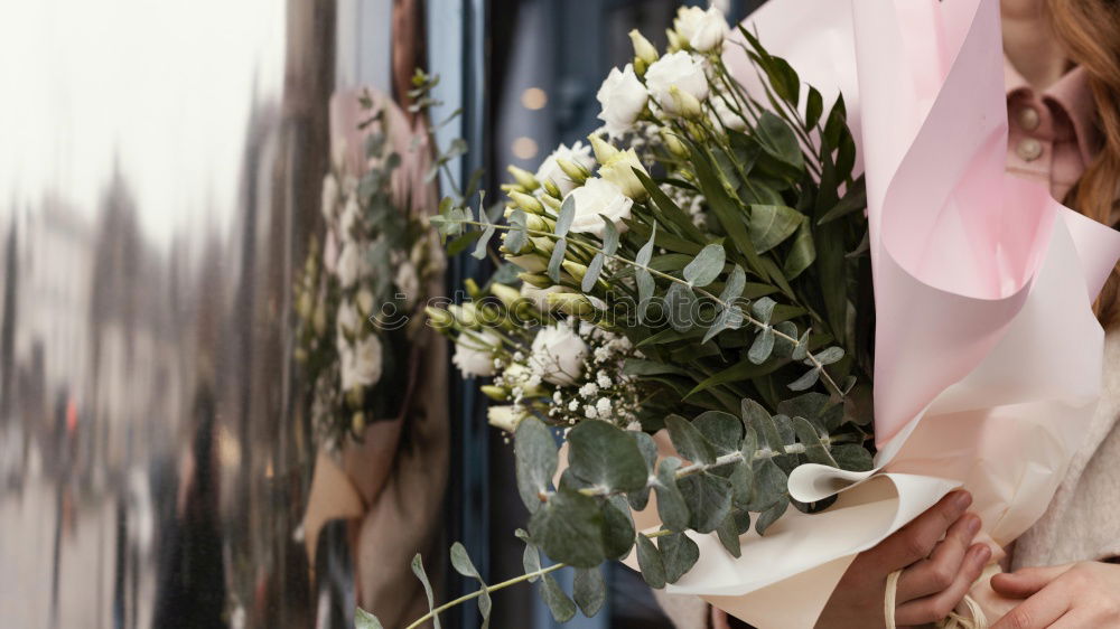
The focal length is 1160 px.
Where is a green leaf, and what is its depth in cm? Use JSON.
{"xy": [734, 375], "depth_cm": 77.9}
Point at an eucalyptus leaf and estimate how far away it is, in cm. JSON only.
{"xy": [534, 461], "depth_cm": 60.2}
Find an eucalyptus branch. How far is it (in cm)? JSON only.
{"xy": [690, 287], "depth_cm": 72.3}
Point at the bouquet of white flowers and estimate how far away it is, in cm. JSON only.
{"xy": [672, 312], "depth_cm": 74.8}
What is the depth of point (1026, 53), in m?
1.09
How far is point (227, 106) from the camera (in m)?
0.98
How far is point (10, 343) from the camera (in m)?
0.95
